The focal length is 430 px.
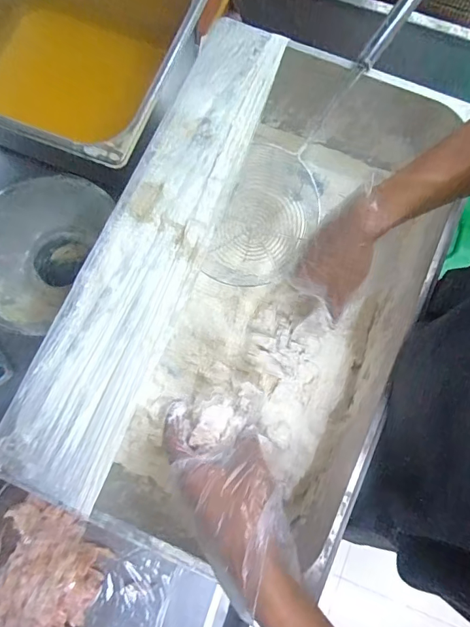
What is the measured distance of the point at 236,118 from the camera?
452 mm

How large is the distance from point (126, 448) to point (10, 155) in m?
0.45

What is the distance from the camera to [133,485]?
0.47 m

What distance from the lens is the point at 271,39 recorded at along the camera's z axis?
1.550ft

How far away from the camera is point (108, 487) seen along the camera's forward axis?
441 mm

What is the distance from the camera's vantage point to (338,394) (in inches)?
18.74

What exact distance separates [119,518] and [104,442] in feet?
0.22

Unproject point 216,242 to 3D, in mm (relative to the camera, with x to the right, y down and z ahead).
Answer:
(-24, -94, 572)

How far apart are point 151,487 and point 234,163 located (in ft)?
1.18

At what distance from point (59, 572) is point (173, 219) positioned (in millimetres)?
402

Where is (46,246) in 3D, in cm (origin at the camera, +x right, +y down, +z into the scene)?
(-24.3, -8.6, 57.3)

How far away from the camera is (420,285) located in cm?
42.2

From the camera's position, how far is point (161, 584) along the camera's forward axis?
47.4 centimetres

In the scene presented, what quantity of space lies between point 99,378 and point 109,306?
0.07m

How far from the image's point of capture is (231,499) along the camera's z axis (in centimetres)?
32.9

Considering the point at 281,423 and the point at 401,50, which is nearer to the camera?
the point at 281,423

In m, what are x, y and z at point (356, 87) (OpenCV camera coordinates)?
(0.138, -0.256, 0.481)

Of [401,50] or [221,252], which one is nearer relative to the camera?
[221,252]

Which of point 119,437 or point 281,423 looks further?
point 281,423

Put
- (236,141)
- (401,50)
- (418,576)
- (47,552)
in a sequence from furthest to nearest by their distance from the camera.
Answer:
(401,50)
(47,552)
(236,141)
(418,576)

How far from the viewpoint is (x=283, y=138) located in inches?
23.43

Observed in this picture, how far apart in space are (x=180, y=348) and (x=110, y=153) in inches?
9.46

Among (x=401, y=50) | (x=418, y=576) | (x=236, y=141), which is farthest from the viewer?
(x=401, y=50)
